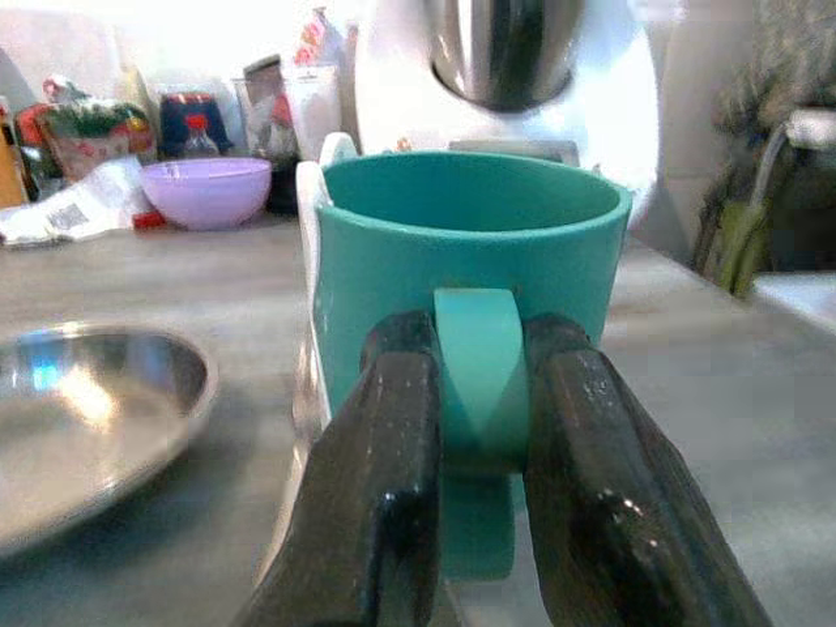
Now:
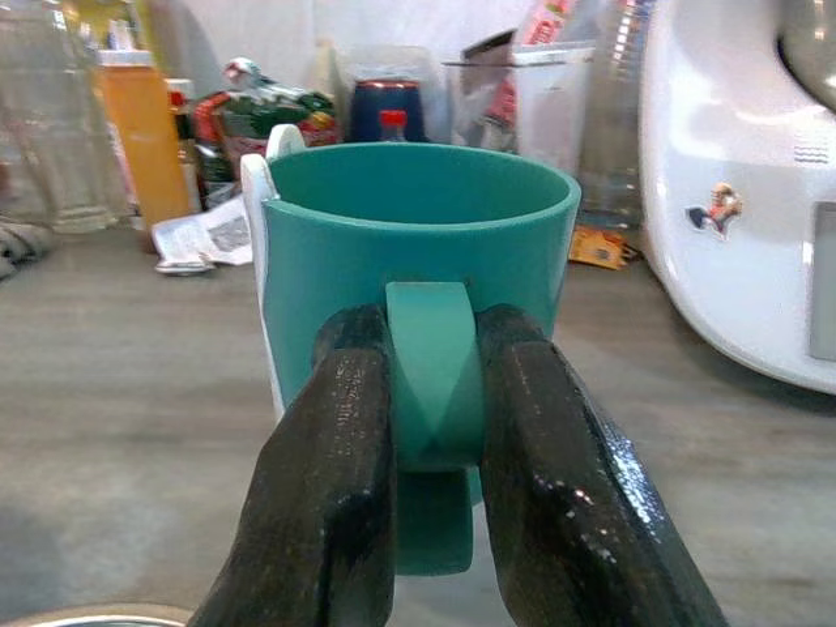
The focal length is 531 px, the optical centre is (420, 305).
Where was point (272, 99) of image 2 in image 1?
[91, 108]
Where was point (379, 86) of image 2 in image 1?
[182, 98]
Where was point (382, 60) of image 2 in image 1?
[182, 79]
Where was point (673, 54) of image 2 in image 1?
[372, 66]
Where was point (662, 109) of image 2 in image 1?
[370, 96]
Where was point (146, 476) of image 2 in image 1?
[72, 317]
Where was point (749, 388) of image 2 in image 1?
hidden
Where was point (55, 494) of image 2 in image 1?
[8, 331]
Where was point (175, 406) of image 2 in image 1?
[73, 296]
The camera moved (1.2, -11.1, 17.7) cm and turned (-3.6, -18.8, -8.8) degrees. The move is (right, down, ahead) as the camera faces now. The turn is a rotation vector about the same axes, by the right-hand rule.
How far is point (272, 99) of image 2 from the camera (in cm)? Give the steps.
In image 1: (91, 108)
Lens distortion: small
With the camera's turn undone = (91, 108) rotated by (3.6, 18.8, 8.8) degrees = (323, 65)
Shift in x = 323 - 272 = 51 px
Pixels from centre = 323 - 420 = -97 px
Depth = (focal length * move right - pixels from centre * move ahead) / shift = (531 * 1.2 - (-97) * 17.7) / 51 = (637.2 - (-1716.9)) / 51 = 2354.1 / 51 = 46.2 cm
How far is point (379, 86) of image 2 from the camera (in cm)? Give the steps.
In image 1: (182, 98)
Lens distortion: small
With the camera's turn undone = (182, 98) rotated by (3.6, 18.8, 8.8) degrees = (400, 56)
Shift in y = 56 - 86 = -30 px
Pixels from centre = 56 - 305 = -249 px
Depth = (focal length * move down - pixels from centre * move ahead) / shift = (531 * (-11.1) - (-249) * 17.7) / (-30) = (-5894.1 - (-4407.3)) / (-30) = -1486.8 / (-30) = 49.6 cm
